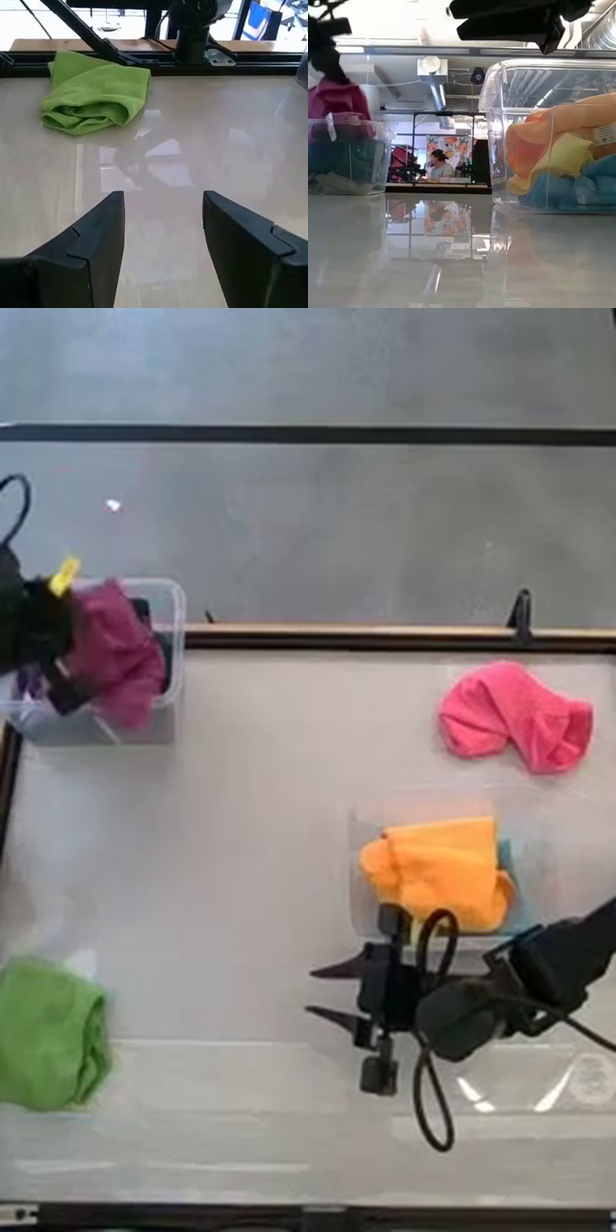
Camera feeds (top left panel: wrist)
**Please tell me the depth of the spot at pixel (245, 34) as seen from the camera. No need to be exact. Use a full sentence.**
The spot at pixel (245, 34) appears at a camera distance of 2661 mm.

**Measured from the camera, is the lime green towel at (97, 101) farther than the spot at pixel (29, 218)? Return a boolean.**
true

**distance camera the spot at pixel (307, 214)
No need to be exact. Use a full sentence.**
The spot at pixel (307, 214) has a depth from the camera of 311 mm.

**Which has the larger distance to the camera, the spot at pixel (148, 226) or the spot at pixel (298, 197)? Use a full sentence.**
Comparing the spot at pixel (298, 197) and the spot at pixel (148, 226), the more distant object is the spot at pixel (298, 197).

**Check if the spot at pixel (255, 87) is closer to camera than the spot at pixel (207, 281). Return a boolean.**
false

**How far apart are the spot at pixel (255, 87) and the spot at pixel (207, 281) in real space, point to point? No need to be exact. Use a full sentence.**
The vector from the spot at pixel (255, 87) to the spot at pixel (207, 281) has a length of 391 mm.

